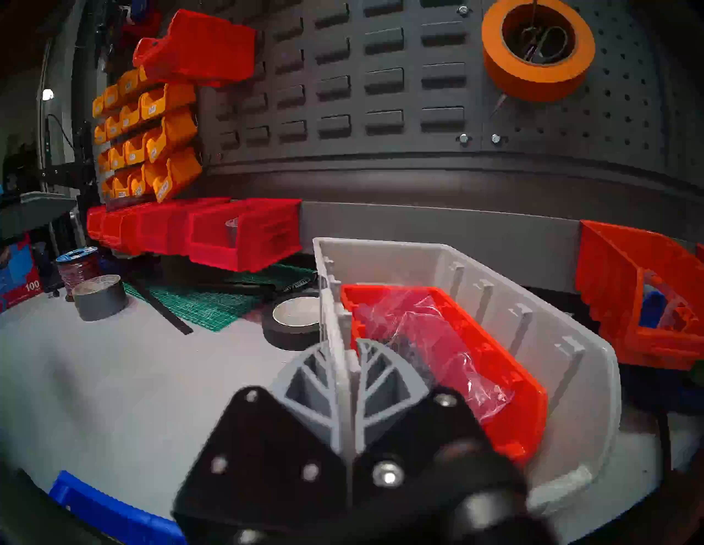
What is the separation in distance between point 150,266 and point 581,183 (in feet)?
2.72

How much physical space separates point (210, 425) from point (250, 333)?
146 millimetres

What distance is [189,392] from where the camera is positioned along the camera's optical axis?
0.25 meters

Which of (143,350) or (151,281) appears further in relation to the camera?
(151,281)

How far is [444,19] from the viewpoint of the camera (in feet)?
0.84

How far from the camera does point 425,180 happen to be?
1.191 feet

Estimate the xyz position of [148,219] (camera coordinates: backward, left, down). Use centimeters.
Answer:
(-42.3, 34.1, -8.7)

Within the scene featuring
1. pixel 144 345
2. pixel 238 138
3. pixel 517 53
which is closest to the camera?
pixel 517 53

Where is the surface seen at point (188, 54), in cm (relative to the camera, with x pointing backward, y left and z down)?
(-27.9, 19.9, -27.2)

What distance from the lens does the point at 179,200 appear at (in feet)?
1.61

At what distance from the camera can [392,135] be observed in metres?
0.33

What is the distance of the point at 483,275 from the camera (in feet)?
0.61

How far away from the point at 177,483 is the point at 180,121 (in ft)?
1.76

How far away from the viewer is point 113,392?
24.3 centimetres

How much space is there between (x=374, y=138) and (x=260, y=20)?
275 millimetres

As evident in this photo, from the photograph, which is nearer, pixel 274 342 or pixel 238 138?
pixel 274 342

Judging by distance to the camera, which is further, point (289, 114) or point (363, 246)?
point (289, 114)

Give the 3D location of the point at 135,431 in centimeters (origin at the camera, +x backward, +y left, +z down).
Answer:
(-20.3, 19.3, 14.7)

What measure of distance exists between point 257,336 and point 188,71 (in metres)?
0.36

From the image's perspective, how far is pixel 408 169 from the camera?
34.5cm

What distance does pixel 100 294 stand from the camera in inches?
14.77

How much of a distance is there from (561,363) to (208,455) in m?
0.15

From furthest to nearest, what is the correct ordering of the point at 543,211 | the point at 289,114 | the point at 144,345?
the point at 289,114
the point at 144,345
the point at 543,211
